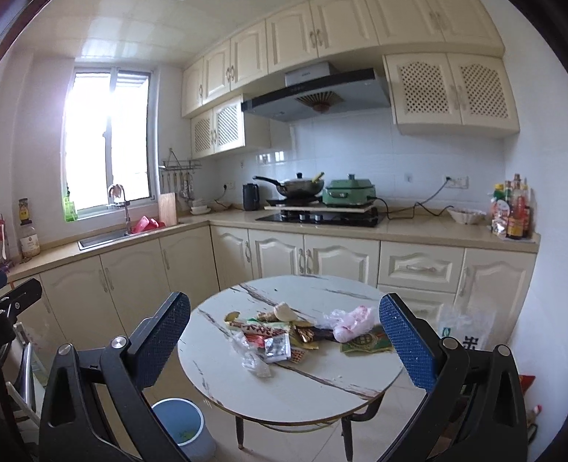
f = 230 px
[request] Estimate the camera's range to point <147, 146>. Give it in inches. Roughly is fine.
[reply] Roughly 70 in.
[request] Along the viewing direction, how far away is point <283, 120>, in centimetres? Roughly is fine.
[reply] Depth: 167 cm.
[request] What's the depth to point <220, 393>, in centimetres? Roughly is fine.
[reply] It's 31 cm away.
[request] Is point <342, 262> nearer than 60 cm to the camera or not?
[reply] No
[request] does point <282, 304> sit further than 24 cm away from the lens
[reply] Yes
